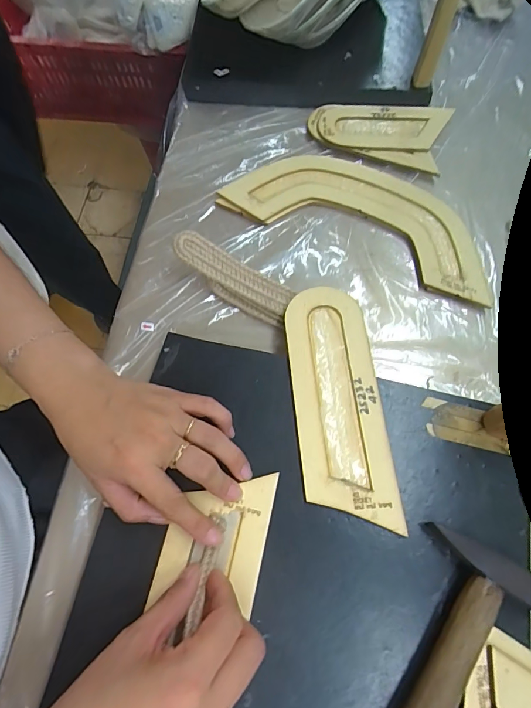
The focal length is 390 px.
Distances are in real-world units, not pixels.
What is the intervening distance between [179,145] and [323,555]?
1.465 feet

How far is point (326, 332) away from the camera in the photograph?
339 mm

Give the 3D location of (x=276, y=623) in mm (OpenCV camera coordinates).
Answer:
(8, 181, 261)

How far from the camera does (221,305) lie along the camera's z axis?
1.226 ft

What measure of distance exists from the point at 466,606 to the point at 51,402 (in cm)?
30.8

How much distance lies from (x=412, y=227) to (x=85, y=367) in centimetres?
34.2

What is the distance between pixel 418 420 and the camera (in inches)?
12.30

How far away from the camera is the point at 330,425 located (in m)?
0.31

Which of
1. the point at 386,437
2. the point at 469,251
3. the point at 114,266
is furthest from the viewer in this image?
the point at 114,266

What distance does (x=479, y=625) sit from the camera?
24.4 centimetres

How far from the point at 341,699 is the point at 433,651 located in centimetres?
6.6

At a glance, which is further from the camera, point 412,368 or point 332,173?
point 332,173

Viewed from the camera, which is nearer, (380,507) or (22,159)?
(380,507)

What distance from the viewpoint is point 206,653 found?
20.1 cm

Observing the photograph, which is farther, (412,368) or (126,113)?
(126,113)

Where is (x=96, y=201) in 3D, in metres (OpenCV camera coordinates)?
(-0.581, -0.525, 1.336)

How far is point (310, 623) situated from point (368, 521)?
7.7cm

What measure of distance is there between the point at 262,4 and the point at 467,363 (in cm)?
47.2

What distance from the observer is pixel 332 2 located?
1.445ft

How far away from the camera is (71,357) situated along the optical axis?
28.2 cm

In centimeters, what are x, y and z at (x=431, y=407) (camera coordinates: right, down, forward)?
(13.5, 4.4, 31.6)

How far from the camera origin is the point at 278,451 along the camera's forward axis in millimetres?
300

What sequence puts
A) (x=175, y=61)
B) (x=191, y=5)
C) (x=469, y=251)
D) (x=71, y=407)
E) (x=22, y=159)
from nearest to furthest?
(x=71, y=407), (x=469, y=251), (x=22, y=159), (x=191, y=5), (x=175, y=61)
